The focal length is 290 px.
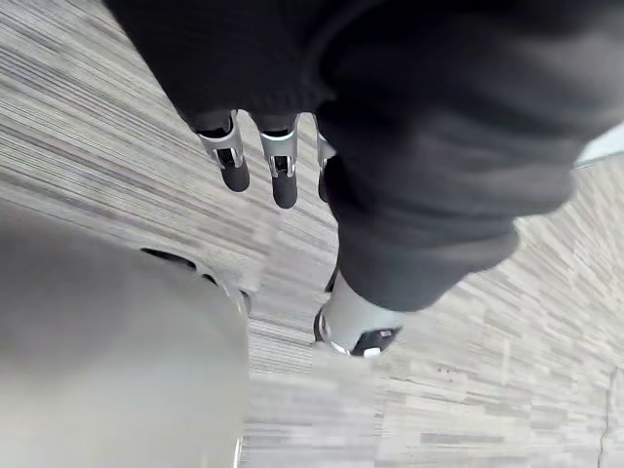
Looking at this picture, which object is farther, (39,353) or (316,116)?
(39,353)

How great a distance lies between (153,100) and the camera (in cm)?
56.3

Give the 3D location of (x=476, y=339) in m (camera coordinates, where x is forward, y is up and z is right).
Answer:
(1.099, -0.350, 0.575)

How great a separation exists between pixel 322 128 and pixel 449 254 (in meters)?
0.06

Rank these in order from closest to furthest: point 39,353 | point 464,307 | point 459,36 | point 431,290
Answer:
point 459,36 → point 431,290 → point 39,353 → point 464,307

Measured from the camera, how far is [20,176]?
1.479 feet

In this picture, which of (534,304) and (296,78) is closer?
(296,78)

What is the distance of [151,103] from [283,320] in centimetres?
50.9

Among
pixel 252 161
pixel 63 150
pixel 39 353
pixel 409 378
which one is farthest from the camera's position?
pixel 409 378

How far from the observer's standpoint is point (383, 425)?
82.1 cm

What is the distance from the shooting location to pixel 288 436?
26.01 inches

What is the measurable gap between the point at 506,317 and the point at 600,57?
143.9 centimetres

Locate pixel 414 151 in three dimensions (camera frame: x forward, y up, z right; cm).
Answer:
(6.2, 2.0, 2.0)

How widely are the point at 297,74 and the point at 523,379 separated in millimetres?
1609

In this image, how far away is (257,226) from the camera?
656 mm

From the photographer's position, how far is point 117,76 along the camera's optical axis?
53.3cm

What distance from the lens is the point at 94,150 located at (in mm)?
505

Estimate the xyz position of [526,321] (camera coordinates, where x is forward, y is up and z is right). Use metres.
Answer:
(1.334, -0.341, 0.920)

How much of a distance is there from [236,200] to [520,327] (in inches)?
52.08

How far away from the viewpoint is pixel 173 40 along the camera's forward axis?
0.256 feet

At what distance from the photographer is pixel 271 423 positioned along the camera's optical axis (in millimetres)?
640

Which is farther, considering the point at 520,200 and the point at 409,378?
the point at 409,378

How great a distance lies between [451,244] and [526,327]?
5.164ft
